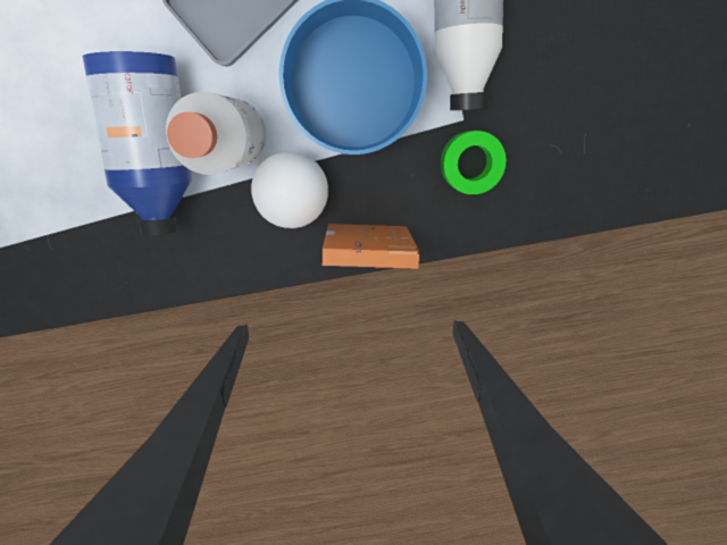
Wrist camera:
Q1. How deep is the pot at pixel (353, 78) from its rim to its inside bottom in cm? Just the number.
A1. 5

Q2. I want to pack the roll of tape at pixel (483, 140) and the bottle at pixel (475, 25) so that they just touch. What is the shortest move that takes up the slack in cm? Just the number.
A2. 2

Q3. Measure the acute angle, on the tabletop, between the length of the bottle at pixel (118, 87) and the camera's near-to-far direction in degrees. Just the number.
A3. 2

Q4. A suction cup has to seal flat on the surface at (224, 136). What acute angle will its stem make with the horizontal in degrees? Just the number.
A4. 34

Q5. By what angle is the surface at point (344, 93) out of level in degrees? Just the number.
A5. 0

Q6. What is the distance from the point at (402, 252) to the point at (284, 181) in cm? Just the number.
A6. 11

